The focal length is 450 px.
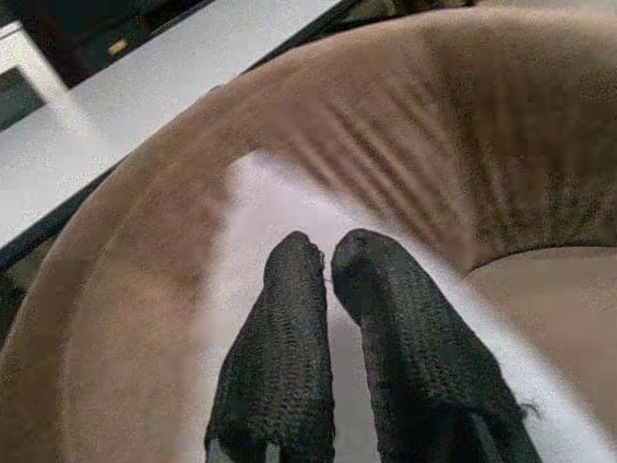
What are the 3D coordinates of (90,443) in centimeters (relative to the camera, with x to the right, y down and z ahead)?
(-16.4, 16.0, 33.6)

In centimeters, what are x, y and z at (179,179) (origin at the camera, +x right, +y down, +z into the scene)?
(-14.2, -5.7, 49.3)

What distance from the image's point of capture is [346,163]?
1.799 feet

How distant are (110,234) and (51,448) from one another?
0.659 feet

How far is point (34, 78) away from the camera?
1133 millimetres

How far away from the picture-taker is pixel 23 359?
0.39m

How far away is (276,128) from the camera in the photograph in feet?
1.75

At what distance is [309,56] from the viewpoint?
57.9 cm

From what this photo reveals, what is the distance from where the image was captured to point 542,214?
0.61 m

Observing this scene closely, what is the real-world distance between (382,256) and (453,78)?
54.6cm

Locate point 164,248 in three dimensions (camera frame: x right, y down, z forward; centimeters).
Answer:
(-14.8, 1.7, 45.9)

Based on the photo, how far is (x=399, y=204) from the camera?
571 millimetres

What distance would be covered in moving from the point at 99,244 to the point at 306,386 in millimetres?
443

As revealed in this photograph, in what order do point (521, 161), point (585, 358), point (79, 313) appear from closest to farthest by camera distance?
point (79, 313) → point (585, 358) → point (521, 161)

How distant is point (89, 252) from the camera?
445 mm

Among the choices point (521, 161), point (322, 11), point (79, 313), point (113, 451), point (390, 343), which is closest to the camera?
point (390, 343)

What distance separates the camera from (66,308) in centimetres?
41.0

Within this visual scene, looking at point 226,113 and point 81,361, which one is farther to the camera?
point 226,113

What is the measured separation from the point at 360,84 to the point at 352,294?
0.52 m

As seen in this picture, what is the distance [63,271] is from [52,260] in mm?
27

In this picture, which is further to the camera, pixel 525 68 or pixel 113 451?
pixel 525 68

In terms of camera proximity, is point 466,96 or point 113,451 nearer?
point 113,451

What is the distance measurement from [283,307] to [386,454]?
0.085ft
